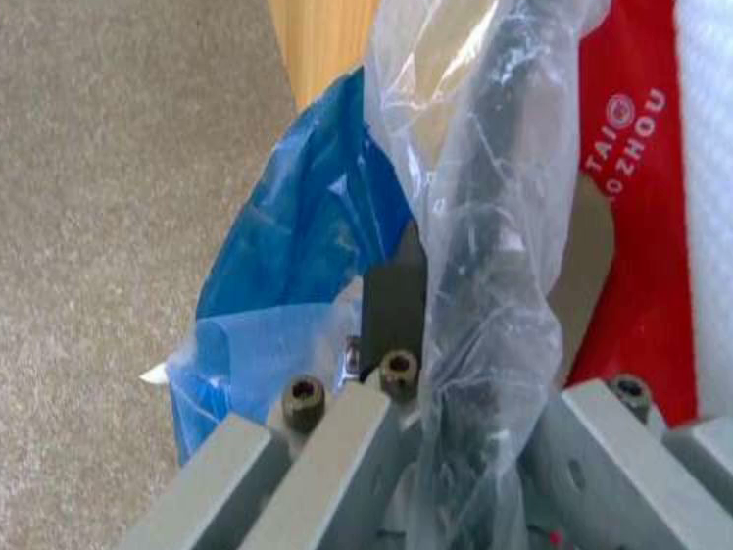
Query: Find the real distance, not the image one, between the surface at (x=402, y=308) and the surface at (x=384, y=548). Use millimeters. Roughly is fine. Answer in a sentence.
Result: They're about 41 mm apart.
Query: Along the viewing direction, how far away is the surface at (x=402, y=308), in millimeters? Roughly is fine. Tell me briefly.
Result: Maybe 116 mm.
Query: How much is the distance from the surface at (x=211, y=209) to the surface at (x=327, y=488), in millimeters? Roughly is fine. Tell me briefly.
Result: Best guess: 450 mm.
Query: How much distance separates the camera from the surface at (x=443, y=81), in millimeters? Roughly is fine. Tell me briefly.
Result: 118 mm or so.
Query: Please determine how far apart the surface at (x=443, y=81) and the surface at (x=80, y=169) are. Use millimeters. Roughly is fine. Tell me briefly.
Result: Roughly 479 mm in a straight line.
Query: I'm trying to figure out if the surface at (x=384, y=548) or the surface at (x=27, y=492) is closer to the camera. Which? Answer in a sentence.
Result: The surface at (x=384, y=548) is closer.
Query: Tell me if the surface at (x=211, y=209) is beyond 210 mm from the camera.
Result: Yep
